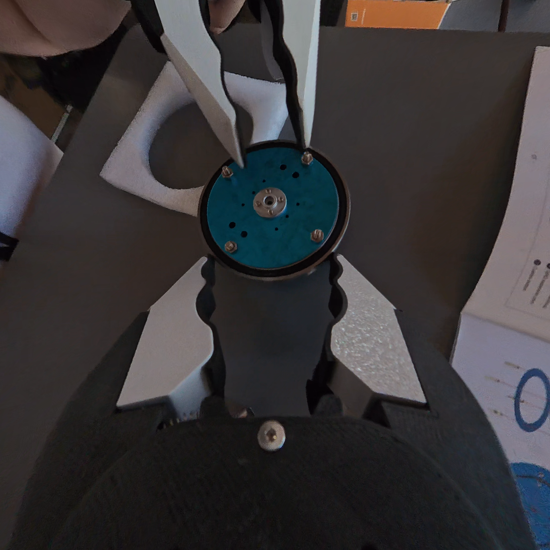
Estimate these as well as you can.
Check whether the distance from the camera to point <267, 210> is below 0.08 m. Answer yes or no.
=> no
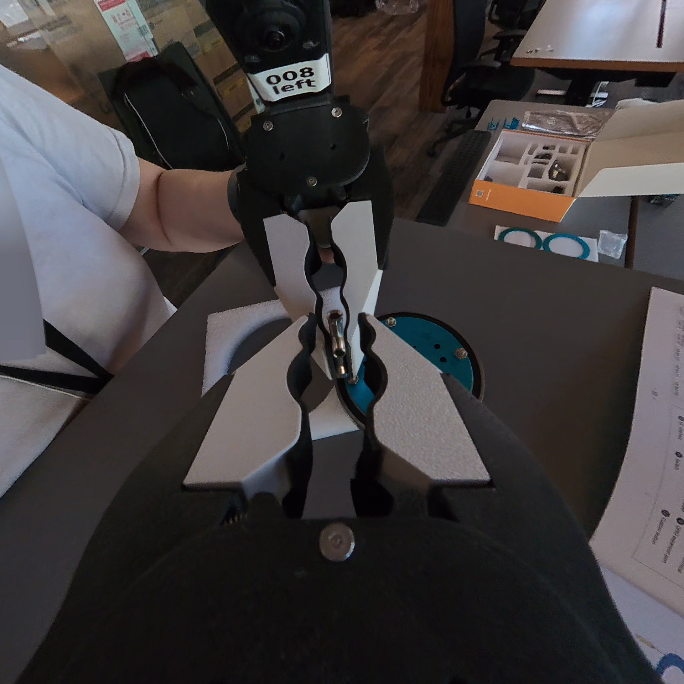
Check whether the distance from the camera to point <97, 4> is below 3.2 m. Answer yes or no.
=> yes
